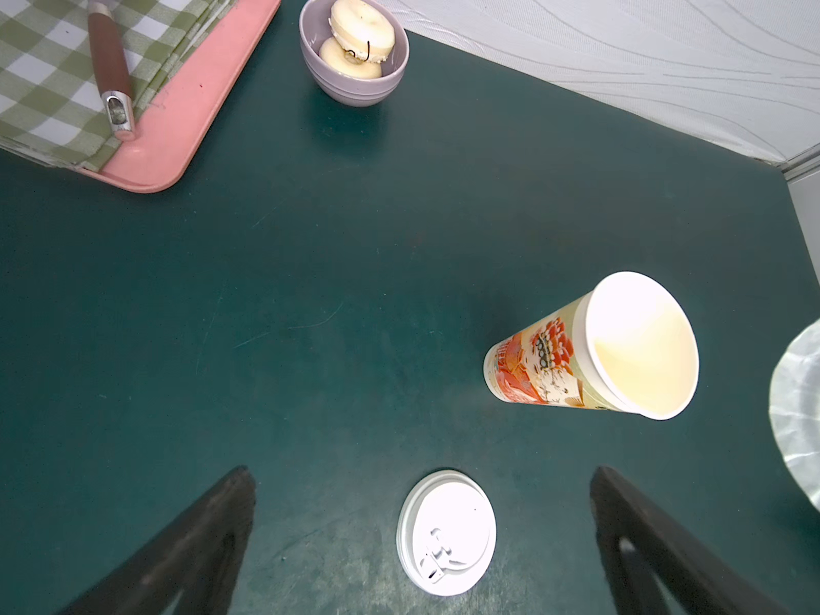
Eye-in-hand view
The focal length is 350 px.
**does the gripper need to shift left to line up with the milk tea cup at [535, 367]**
no

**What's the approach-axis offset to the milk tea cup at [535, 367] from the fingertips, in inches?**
~6.0 in

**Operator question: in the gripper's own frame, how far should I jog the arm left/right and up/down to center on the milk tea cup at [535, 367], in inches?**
3.5 in to the right, then 3.0 in down

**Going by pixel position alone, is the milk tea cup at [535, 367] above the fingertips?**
yes

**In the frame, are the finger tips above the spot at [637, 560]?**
yes

